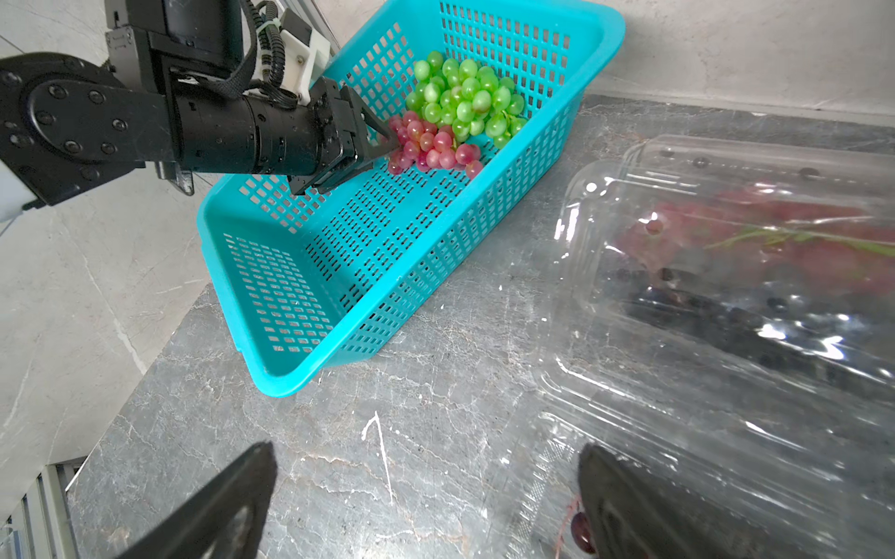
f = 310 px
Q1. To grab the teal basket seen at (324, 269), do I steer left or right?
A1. Left

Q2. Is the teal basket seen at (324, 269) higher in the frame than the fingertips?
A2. Yes

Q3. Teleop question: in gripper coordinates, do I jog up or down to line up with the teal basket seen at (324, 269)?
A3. Down

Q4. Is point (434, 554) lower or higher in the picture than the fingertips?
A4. Lower

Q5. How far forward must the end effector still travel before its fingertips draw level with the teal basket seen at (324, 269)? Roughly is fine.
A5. ~28 cm

